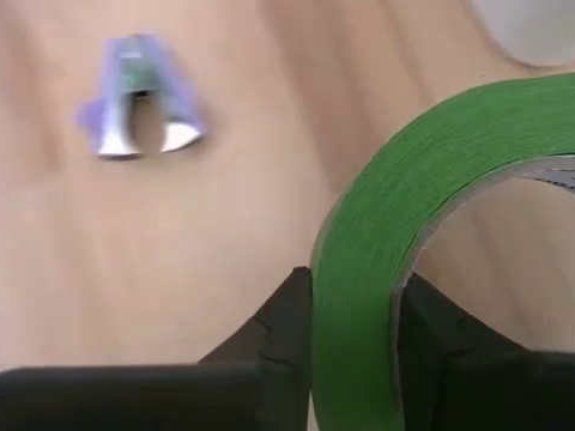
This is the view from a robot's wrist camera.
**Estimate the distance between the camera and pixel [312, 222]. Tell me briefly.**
Approximately 162 millimeters.

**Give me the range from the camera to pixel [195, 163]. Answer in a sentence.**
Pixel [195, 163] sits about 173 millimeters away.

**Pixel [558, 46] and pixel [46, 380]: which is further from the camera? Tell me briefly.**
pixel [558, 46]

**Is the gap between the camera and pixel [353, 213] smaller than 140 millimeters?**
Yes

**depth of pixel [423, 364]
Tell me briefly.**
Roughly 69 millimeters from the viewpoint.

